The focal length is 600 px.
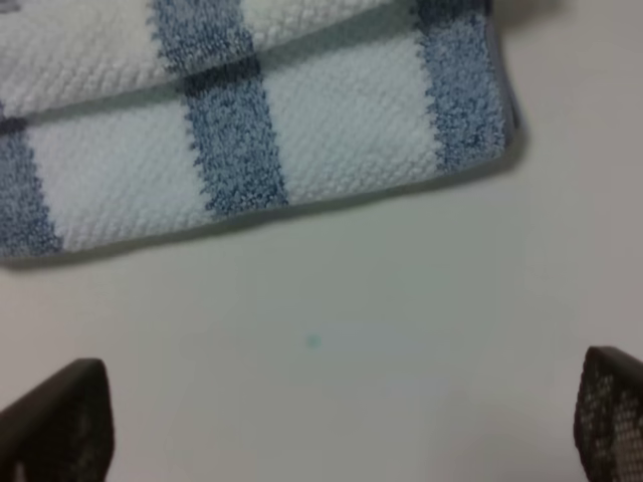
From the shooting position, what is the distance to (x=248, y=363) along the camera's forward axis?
0.388 meters

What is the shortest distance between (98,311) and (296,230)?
0.135m

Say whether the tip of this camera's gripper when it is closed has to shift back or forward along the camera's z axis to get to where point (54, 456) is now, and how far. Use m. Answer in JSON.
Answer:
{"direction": "back", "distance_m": 0.022}

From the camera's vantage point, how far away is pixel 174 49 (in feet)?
1.047

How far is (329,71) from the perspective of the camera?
0.344 meters

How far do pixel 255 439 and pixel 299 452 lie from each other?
30mm

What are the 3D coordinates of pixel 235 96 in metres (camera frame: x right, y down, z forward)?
(-0.047, -0.085, 0.347)

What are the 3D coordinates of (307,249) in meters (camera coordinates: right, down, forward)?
(-0.007, 0.003, 0.385)

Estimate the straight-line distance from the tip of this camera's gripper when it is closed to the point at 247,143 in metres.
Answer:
0.247

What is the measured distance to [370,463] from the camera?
393 millimetres

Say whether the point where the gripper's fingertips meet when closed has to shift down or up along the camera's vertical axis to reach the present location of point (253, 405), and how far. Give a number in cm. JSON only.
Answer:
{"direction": "down", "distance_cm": 7.2}

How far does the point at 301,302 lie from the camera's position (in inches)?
15.22

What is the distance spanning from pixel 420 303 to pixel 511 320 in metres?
0.059

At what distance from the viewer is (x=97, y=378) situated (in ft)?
0.378

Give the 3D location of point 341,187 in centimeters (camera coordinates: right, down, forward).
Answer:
(1.3, -3.4, 35.3)

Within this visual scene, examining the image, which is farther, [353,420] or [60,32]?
[353,420]

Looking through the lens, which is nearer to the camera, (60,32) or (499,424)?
(60,32)

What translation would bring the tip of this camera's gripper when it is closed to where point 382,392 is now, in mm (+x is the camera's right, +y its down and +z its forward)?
(36, 64, 271)

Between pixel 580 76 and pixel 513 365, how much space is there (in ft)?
0.612

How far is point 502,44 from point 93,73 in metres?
0.242

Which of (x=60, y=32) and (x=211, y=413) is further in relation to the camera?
(x=211, y=413)

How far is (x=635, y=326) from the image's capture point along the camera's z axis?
0.392 meters

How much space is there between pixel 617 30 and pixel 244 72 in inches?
9.23

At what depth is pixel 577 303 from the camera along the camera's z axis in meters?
0.390

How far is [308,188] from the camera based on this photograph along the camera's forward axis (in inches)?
13.76
